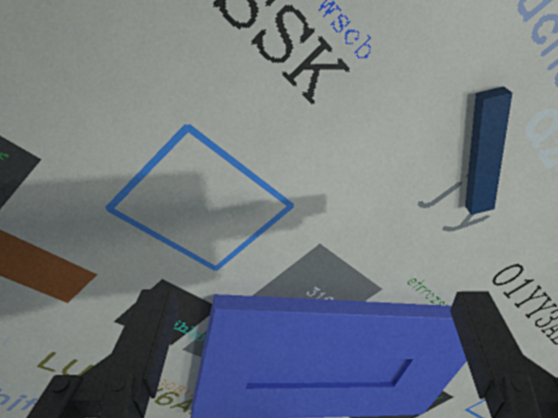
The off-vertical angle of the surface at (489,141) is 90°.
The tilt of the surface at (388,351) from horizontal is 0°.
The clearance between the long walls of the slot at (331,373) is 1.3 inches.
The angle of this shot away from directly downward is 39°.
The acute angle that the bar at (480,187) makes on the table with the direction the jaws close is 79°.
